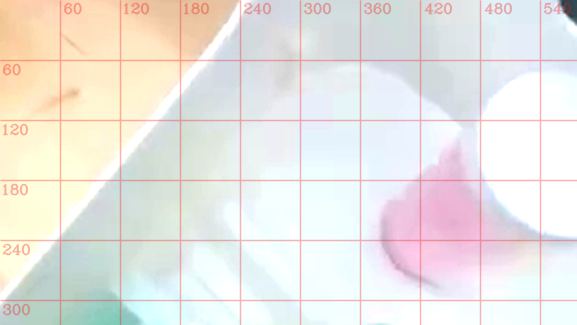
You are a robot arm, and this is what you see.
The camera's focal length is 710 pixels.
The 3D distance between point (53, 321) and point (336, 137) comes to 7.6 cm.
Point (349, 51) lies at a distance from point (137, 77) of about 5.2 cm.
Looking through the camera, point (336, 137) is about 16.9 cm away.
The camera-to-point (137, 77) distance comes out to 17.7 cm.
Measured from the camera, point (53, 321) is 13.7 cm away.
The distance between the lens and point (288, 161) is 16.6 cm.
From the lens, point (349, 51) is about 17.1 cm away.
